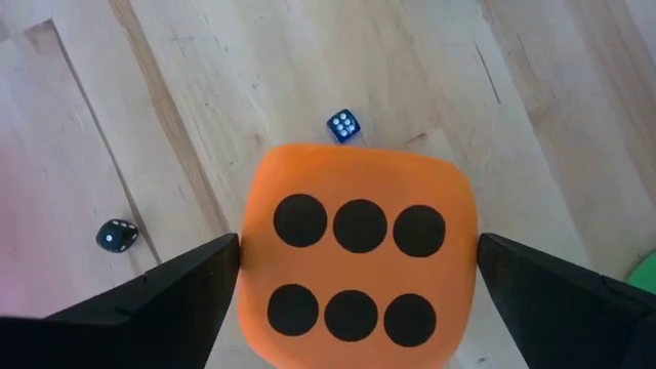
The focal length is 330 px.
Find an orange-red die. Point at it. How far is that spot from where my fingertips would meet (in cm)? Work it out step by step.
Where the fingertips would meet: pixel (361, 245), depth ~ 11.0 cm
Orange-red die: pixel (359, 273), depth ~ 10.5 cm
Forward = object depth - fingertip depth = 10.5 - 11.0 = -0.5 cm
Right of the fingertips ~ -0.1 cm
Down from the fingertips ~ 0.8 cm
Distance = sqrt(forward**2 + right**2 + down**2) = sqrt((-0.5)**2 + (-0.1)**2 + 0.8**2) = 0.9 cm
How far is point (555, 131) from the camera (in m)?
0.184
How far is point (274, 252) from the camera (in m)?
0.106
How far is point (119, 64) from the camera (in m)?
0.184
